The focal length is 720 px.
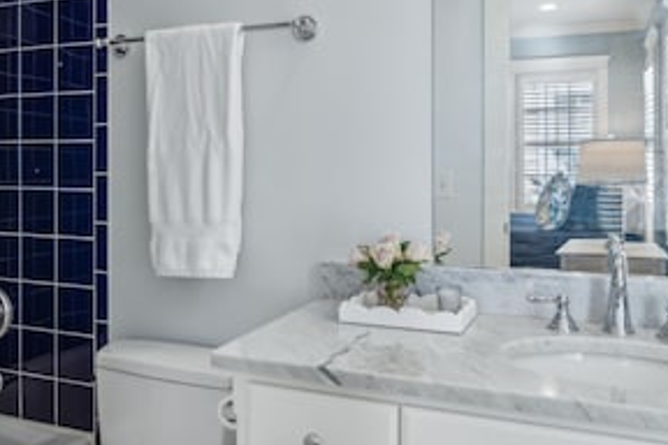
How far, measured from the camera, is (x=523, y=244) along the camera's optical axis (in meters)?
1.67

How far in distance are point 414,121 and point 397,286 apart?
401 millimetres

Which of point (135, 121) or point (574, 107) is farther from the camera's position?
point (135, 121)

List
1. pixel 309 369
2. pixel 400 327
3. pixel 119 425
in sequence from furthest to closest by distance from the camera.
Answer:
pixel 119 425 > pixel 400 327 > pixel 309 369

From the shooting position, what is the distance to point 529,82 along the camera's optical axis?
1.62m

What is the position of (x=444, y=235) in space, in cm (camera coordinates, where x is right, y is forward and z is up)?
(25, 170, -2)

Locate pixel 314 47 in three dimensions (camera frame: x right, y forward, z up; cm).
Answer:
(-5, 179, 44)

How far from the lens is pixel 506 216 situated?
1672mm

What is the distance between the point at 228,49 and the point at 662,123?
3.31ft

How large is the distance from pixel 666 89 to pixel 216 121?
1.03m

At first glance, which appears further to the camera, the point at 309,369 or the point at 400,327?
the point at 400,327

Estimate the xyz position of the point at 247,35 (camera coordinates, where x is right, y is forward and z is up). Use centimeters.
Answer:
(-23, 185, 49)

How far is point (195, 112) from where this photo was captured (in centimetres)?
184

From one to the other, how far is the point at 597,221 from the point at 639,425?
605 mm

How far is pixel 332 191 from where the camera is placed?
5.93ft

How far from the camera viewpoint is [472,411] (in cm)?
121

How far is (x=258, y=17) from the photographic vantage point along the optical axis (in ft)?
6.03

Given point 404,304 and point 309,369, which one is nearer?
point 309,369

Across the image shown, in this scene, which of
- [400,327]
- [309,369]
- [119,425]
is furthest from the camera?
[119,425]

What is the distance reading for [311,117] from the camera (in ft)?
5.94

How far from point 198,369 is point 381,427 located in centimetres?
63

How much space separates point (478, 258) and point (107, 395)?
99cm

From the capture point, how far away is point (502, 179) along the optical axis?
1667 millimetres
